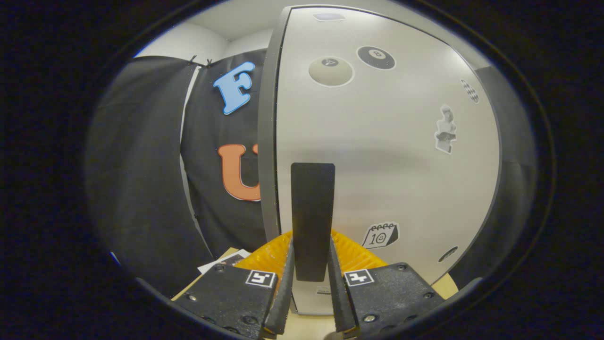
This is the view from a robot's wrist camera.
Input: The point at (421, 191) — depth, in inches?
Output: Somewhere near 5.3 inches.
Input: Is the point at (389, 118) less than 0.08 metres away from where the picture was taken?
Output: no
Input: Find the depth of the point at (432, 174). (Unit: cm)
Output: 12.8 centimetres or so.
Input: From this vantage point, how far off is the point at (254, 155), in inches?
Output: Depth: 28.5 inches.
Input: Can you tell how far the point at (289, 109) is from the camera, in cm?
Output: It's 14.3 centimetres away.
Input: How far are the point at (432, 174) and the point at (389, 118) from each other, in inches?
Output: Best guess: 3.4 inches.
